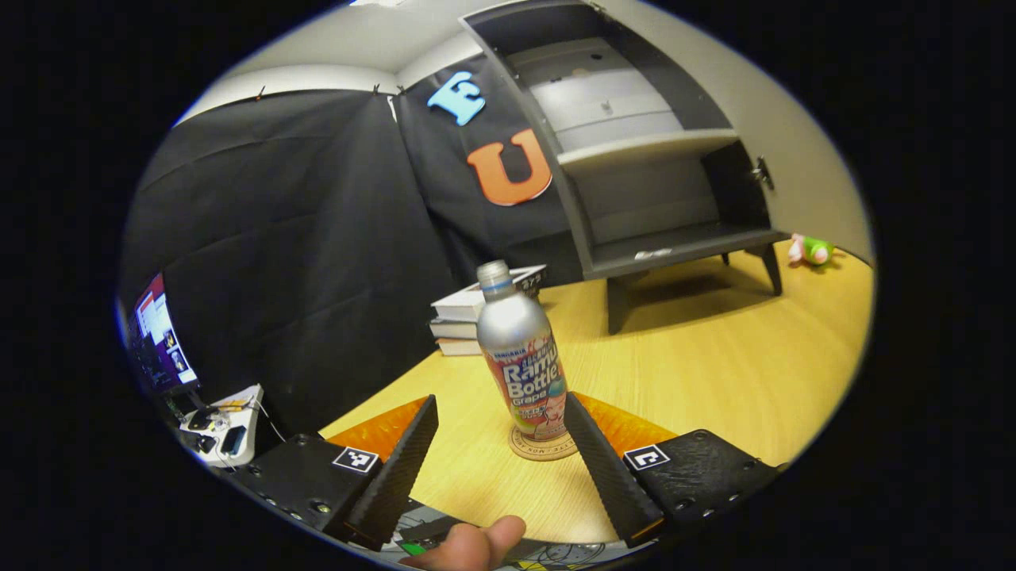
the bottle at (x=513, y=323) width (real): 5.8cm.
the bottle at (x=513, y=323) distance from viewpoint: 18.7cm.
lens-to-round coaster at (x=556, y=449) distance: 20.7cm.
